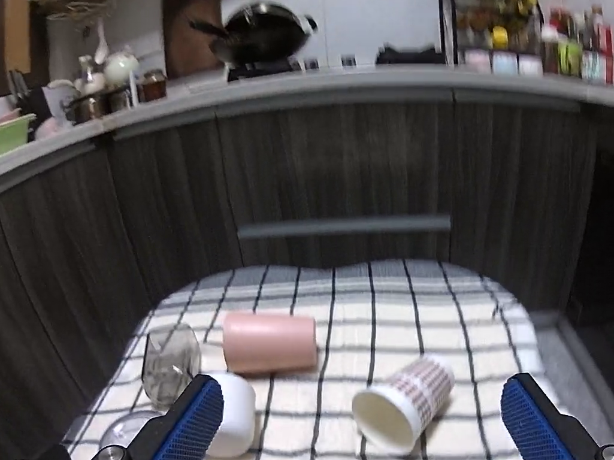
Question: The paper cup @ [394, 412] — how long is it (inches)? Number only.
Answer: 4.0

